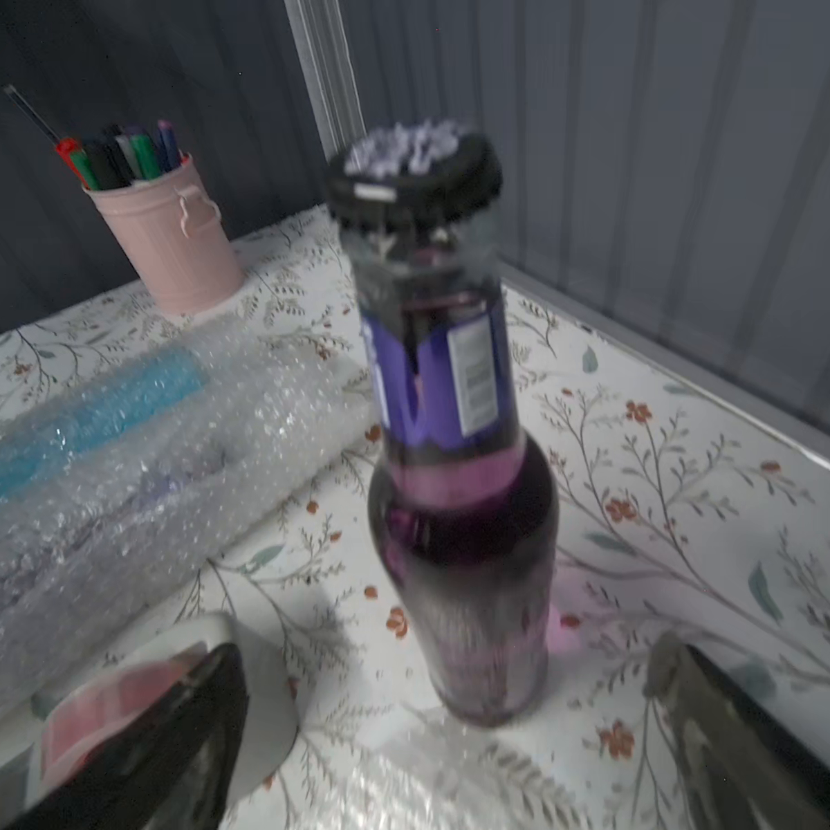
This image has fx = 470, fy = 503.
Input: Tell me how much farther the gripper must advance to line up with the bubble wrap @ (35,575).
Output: 9.3 cm ahead.
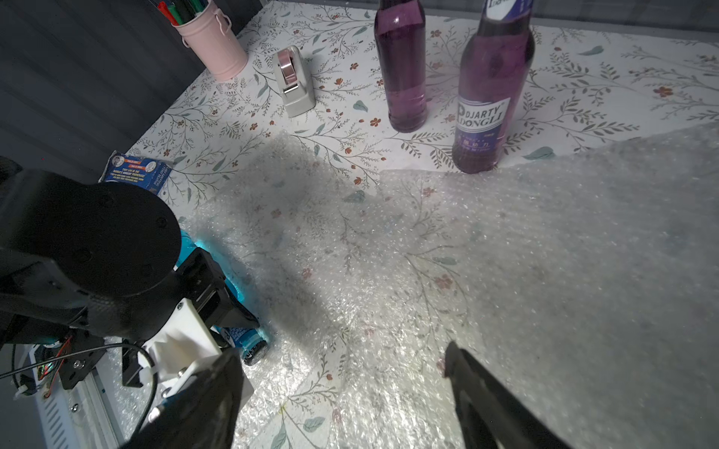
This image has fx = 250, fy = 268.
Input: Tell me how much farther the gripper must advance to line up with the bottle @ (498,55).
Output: 15.9 cm ahead.
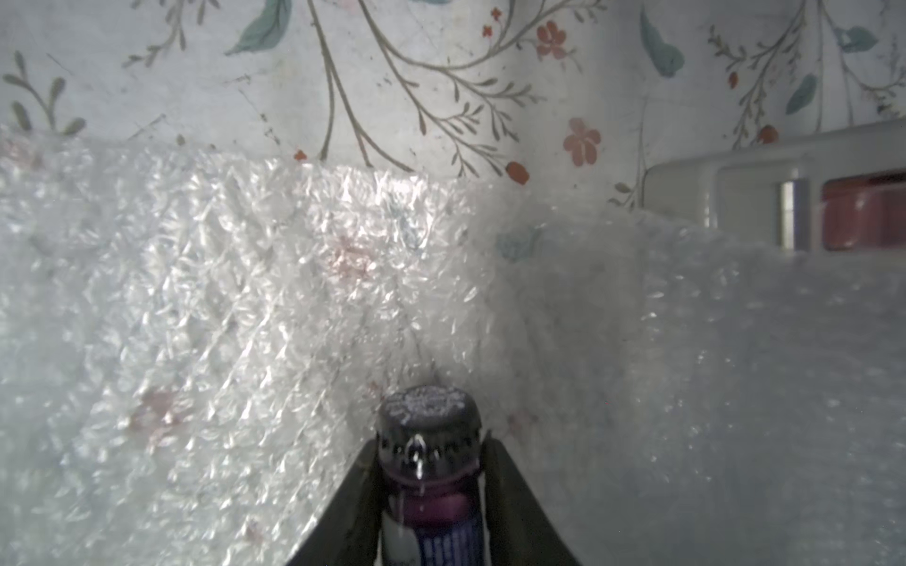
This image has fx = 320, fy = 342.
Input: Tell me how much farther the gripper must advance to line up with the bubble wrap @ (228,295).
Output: 2.2 cm ahead.
